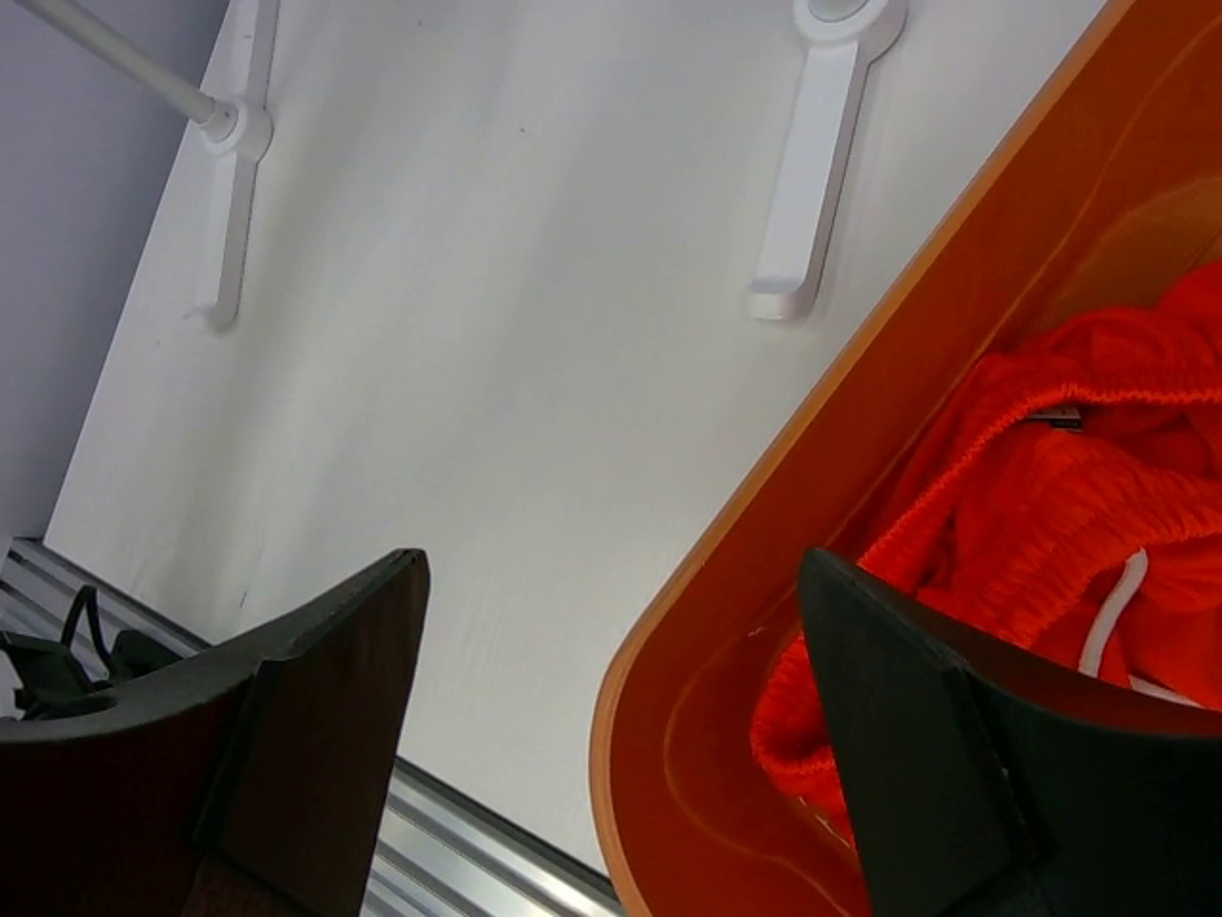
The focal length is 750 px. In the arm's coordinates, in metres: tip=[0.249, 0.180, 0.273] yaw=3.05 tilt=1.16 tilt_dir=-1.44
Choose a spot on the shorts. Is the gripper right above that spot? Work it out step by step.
Shorts: pixel (1070, 480)
Where the gripper would land: (844, 612)
Error right in the image ≈ 0.095 m
Error up in the image ≈ 0.035 m
Image right, in the arm's axes = (cos(yaw), sin(yaw)) = (cos(3.05), sin(3.05)) = (-0.996, 0.091)
Image up, in the arm's axes = (-sin(yaw), cos(yaw)) = (-0.091, -0.996)
Move = error right × image right + error up × image up = 0.095 × (-0.996, 0.091) + 0.035 × (-0.091, -0.996) = (-0.098, -0.026) m
New position = tip + move = (0.249, 0.180) + (-0.098, -0.026) = (0.151, 0.154) m
Distance to move = √((-0.098)² + (-0.026)²) = 0.101 m
Lined up (within 0.02 m)? 0.101 ≥ 0.02, so no
